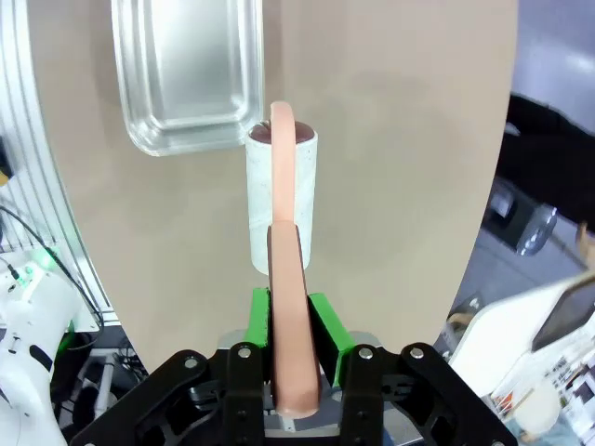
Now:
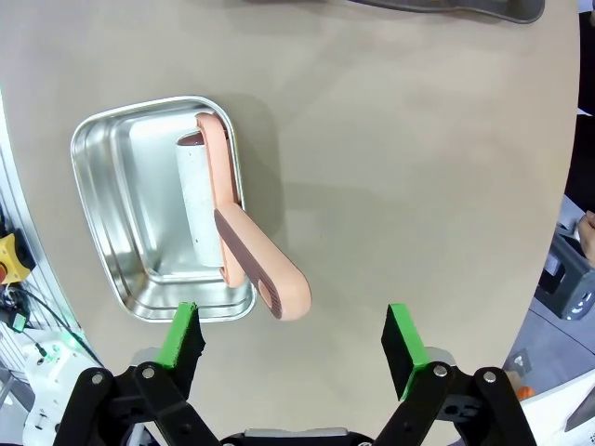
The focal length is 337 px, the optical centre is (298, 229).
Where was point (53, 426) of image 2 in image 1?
[27, 349]
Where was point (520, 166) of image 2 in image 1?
[473, 47]
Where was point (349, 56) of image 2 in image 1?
out of view
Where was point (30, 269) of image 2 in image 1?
[8, 178]
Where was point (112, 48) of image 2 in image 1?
out of view
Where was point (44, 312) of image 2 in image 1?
[17, 231]
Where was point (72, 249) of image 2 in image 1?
[76, 109]
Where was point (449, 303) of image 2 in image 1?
[421, 165]
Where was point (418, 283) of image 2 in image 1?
[395, 140]
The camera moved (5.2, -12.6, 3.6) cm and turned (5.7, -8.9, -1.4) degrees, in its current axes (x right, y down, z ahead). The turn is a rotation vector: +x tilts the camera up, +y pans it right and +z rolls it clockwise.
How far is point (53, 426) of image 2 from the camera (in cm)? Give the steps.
Same point in image 1: (27, 349)
Lens distortion: too large to triangulate
Depth by eye ≈ 41.6 cm
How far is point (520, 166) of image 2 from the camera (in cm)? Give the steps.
Same point in image 1: (473, 47)
Lens distortion: too large to triangulate
Depth by eye ≈ 28.7 cm
